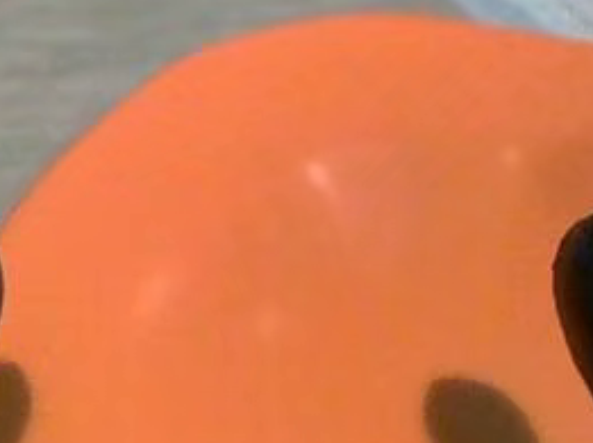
**Question:** Which is at a greater distance from the camera, the point at (67, 244) or the point at (82, 387)?
**Answer:** point at (67, 244)

**Question:** I want to know how far the point at (298, 226) is from the camera. Use m. Roughly is fine. Digits only.
**Answer:** 0.18

**Question:** How far is the point at (298, 226) away from the point at (319, 339) in m? Roughly is fine. Digits only.
**Answer:** 0.03

**Question:** What depth would a depth sensor at the camera report for the point at (155, 139) in m? Roughly is fine. Digits only.
**Answer:** 0.20

**Question:** Taking depth into account, what's the distance between the point at (82, 387) and the point at (78, 223) in m? Roughly is fine. Digits only.
**Answer:** 0.04

